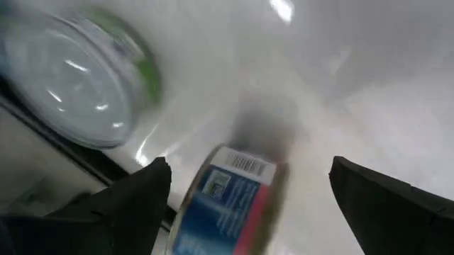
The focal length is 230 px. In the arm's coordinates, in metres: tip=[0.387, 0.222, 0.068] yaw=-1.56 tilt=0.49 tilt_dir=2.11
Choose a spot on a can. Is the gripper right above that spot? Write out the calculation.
Can: at (225, 216)
Where the gripper would land: (276, 122)
Error right in the image ≈ -0.005 m
Error up in the image ≈ -0.016 m
Image right, in the arm's axes = (cos(yaw), sin(yaw)) = (cos(-1.56), sin(-1.56)) = (0.011, -1.000)
Image up, in the arm's axes = (-sin(yaw), cos(yaw)) = (1.000, 0.011)
Move = error right · image right + error up · image up = -0.005 · (0.011, -1.000) + (-0.016) · (1.000, 0.011) = (-0.016, 0.005) m
Target = tip + move = (0.387, 0.222) + (-0.016, 0.005) = (0.371, 0.227) m
Length of the move = √((-0.016)² + 0.005²) = 0.017 m
Lined up (within 0.02 m)? 0.017 < 0.02, so yes
